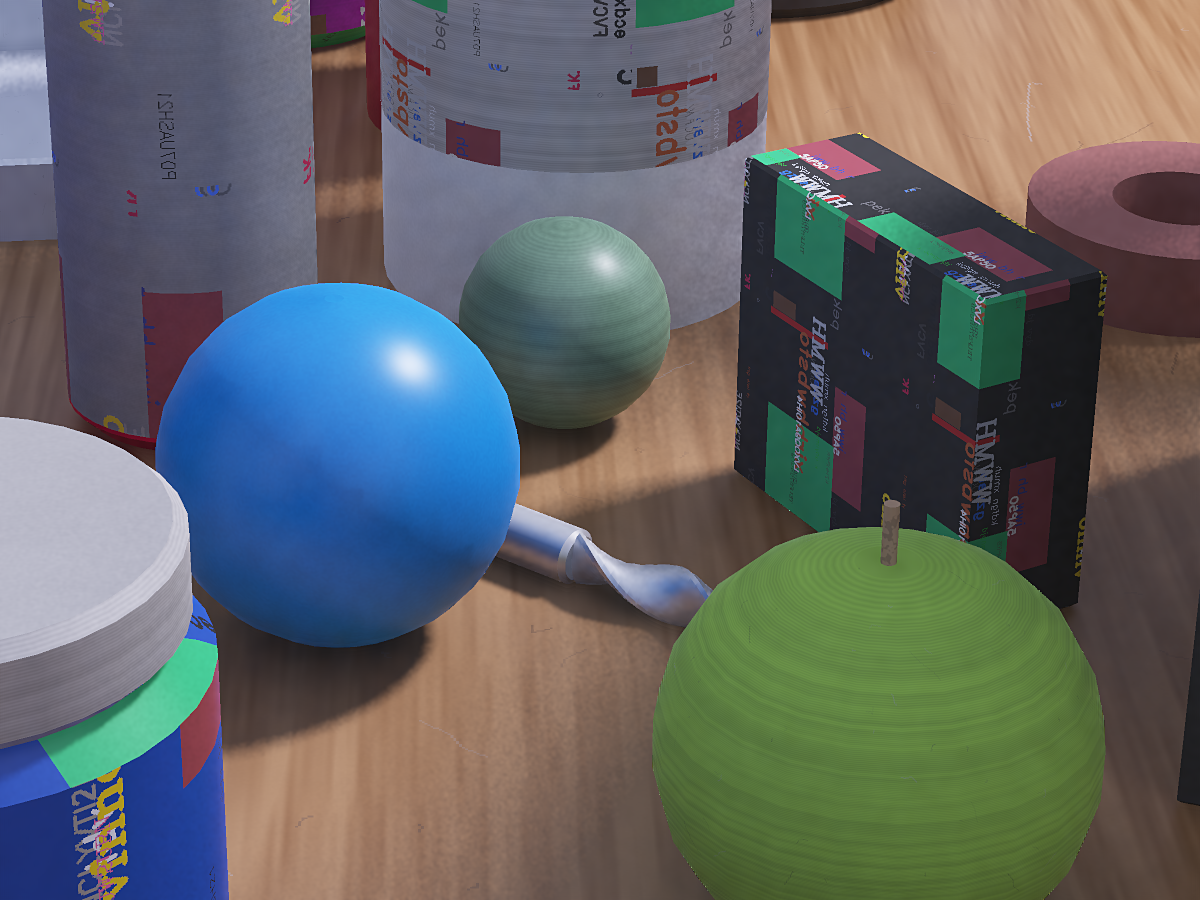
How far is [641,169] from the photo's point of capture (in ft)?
2.365

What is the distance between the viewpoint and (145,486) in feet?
1.411

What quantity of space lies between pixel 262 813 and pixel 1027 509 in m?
0.154

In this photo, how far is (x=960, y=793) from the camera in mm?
492

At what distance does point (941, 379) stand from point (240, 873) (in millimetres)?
158

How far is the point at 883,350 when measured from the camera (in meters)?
0.621

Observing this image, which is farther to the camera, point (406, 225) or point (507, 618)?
point (406, 225)

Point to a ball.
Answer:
(567, 320)

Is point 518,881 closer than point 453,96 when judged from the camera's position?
Yes

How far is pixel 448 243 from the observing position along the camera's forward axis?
0.736 meters

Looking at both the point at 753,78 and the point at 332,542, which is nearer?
the point at 332,542

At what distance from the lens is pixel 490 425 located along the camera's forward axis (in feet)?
1.945

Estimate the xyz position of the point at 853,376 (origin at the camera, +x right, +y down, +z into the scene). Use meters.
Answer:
(0.048, -0.014, 0.632)

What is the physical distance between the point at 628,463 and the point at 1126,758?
0.141m

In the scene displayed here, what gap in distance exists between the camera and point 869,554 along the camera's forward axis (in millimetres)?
513

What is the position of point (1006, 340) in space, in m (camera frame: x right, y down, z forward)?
(0.073, -0.020, 0.595)

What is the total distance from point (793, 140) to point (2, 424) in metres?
0.426

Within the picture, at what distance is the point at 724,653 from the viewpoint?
0.507 m
